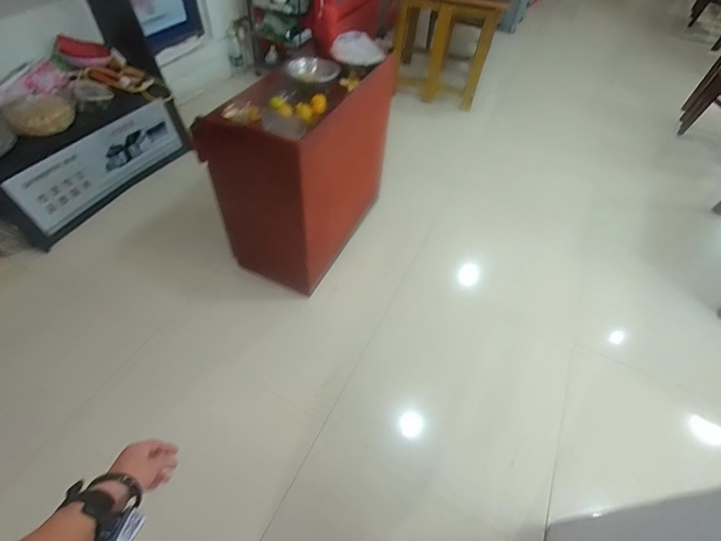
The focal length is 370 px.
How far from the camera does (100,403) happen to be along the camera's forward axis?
1563 mm

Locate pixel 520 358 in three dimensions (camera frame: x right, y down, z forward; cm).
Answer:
(72.5, 39.8, 168.8)

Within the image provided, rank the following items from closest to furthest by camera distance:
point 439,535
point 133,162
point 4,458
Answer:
point 439,535 < point 4,458 < point 133,162

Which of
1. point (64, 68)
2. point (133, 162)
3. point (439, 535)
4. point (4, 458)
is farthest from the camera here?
point (133, 162)

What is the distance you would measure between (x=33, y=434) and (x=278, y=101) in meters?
1.607

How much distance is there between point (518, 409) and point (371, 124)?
52.73 inches

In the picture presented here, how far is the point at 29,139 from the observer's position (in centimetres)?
191.6

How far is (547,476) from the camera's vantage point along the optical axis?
136.3cm

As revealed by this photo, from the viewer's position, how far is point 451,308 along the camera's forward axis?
187.4 centimetres

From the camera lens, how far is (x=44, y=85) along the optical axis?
1913 mm

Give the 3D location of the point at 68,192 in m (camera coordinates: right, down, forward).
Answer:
(-1.643, -0.438, 2.088)

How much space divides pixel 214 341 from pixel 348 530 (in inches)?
38.91

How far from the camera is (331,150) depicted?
4.622 feet

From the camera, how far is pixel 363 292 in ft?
6.152

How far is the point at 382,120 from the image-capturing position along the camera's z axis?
1.728m

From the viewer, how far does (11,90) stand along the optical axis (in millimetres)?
1877

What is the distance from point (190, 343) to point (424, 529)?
124.5 centimetres

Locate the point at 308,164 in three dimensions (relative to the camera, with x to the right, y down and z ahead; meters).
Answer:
(-0.188, -0.383, 1.348)

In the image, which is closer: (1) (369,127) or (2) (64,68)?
(1) (369,127)

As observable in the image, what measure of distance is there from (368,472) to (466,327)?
0.801 metres

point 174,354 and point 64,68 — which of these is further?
point 64,68

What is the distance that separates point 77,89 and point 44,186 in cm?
56.0

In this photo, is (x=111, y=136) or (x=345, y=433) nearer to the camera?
(x=345, y=433)
